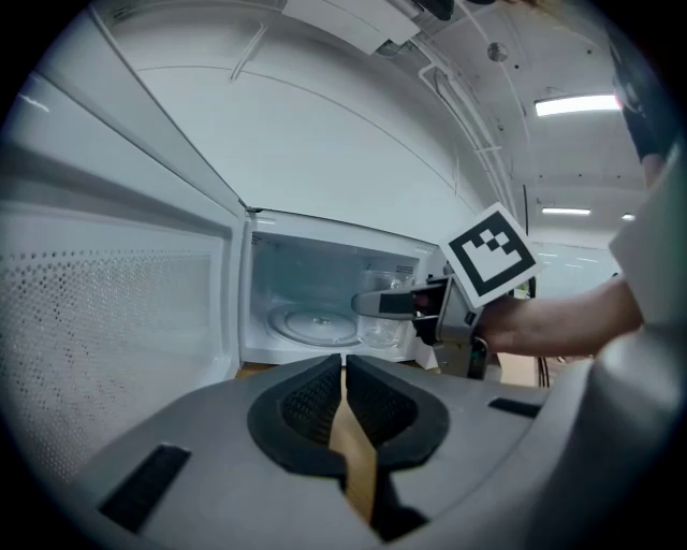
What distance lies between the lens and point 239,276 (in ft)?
0.676

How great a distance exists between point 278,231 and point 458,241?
0.215 meters

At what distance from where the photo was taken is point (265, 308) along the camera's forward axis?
0.368 m

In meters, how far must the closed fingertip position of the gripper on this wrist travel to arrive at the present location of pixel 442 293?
0.092

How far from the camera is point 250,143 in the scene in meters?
0.688

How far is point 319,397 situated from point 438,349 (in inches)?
5.03

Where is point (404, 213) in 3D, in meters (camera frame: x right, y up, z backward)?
(0.560, 0.558, -1.361)

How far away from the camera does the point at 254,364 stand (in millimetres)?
242

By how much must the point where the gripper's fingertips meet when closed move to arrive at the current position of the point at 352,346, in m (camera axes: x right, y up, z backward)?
(0.011, -0.079, -0.174)

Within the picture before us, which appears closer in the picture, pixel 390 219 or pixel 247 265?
pixel 247 265

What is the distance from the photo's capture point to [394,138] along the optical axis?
48.09 inches

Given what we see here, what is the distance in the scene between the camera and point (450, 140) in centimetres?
176.5

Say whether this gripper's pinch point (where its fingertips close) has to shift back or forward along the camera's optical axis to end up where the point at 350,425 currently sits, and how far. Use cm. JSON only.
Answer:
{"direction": "forward", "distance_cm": 5.2}

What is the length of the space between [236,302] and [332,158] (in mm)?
1117

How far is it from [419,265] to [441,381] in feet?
0.809

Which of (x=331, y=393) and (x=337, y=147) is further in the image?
(x=337, y=147)

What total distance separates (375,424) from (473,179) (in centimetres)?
365.1

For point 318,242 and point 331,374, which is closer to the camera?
point 331,374

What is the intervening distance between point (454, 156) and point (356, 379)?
10.034ft

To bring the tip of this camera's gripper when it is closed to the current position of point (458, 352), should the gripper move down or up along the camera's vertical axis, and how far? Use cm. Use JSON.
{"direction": "down", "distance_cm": 1.9}

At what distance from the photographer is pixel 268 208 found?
0.207 metres

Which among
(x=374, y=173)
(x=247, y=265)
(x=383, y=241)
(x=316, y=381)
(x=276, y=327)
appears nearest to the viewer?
(x=316, y=381)

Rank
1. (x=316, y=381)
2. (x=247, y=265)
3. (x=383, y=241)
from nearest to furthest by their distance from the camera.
(x=316, y=381)
(x=247, y=265)
(x=383, y=241)

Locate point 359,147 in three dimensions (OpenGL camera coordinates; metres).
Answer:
(0.129, 0.970, -1.046)

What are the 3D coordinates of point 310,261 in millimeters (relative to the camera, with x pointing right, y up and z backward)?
(-96, 41, -488)

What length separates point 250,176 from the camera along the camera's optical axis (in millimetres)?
727

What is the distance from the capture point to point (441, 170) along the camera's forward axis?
5.440 ft
